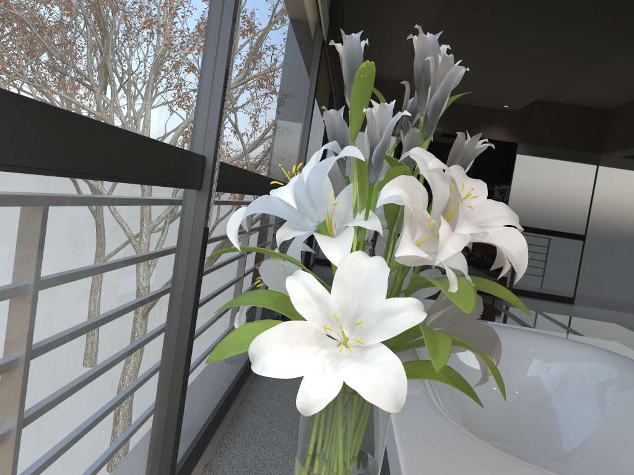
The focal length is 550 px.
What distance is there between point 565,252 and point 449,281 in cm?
377

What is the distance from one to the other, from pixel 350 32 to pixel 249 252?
1791mm

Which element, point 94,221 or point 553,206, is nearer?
point 94,221

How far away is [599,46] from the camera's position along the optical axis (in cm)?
396

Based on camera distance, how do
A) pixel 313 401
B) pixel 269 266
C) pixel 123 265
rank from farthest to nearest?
pixel 123 265, pixel 269 266, pixel 313 401

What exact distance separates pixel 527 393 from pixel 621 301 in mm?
1840

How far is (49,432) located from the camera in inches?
63.3

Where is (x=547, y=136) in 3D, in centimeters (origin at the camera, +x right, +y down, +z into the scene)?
(169, -70, 401)

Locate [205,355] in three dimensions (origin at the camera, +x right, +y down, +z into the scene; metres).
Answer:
(-0.60, 0.66, 2.96)

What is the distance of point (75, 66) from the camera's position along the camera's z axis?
866 centimetres

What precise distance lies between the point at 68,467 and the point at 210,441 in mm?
708

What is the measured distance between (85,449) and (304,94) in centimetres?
454

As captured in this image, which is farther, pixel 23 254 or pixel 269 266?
pixel 23 254

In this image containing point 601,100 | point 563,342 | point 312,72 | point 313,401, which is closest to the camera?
point 313,401

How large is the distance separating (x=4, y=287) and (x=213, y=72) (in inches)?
73.2

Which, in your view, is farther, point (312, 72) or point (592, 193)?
point (312, 72)

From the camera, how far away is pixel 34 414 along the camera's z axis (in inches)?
117

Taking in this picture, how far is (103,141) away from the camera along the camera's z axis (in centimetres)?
88

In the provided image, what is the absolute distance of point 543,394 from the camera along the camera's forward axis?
265cm

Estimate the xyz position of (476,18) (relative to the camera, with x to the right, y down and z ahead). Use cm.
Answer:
(116, -156, 400)

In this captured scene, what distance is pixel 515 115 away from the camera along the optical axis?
402cm

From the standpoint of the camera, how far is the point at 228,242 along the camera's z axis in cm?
759

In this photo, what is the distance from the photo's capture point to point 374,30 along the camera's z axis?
4054 millimetres
